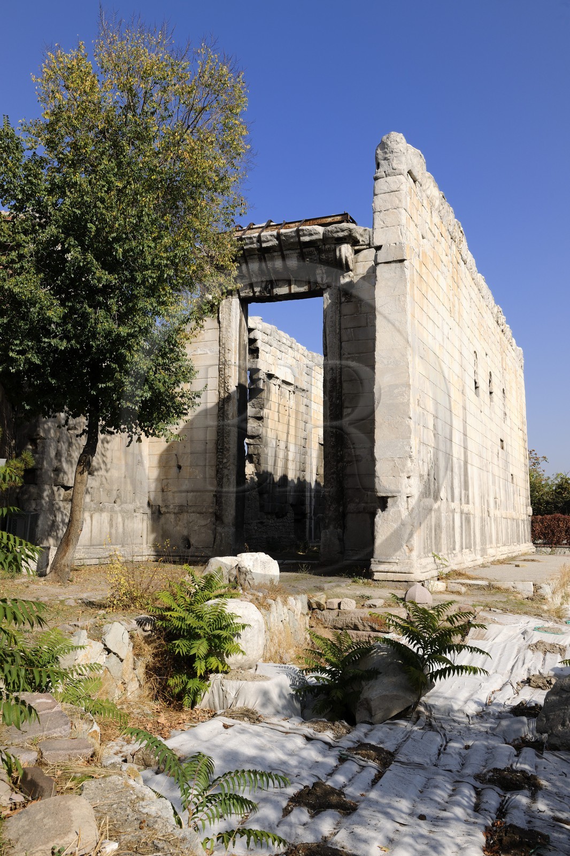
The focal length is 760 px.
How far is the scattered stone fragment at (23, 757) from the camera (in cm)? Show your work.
Opposite edges: (5, 750), (38, 758)
True size ≈ 27.1 cm
Apparent size = √((38 - 5)² + (758 - 750)²) = 34 px
Distance from the camera = focal length · true size / apparent size = 760 · 27.1 / 34 = 605.8 cm
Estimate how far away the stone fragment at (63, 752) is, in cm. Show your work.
Opposite edges: (40, 751), (94, 749)
True size ≈ 42.6 cm
Apparent size = √((94 - 40)² + (751 - 749)²) = 54 px
Distance from the camera = focal length · true size / apparent size = 760 · 42.6 / 54 = 599.6 cm
